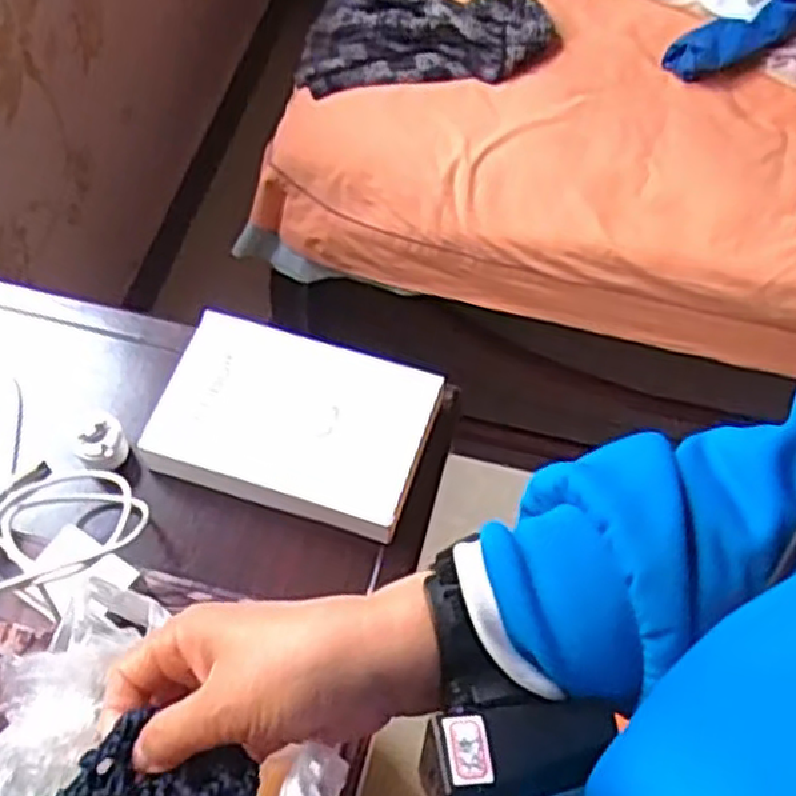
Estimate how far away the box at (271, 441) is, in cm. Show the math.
Edges: (166, 385), (419, 462)
Actual span ≈ 17.1 cm
Span in pixels = √((419 − 166)² + (462 − 385)²) = 264 px
Focal length ≈ 940 px
Depth = focal length × actual span ÷ span in pixels = 940 × 17.1 ÷ 264 = 60.9 cm
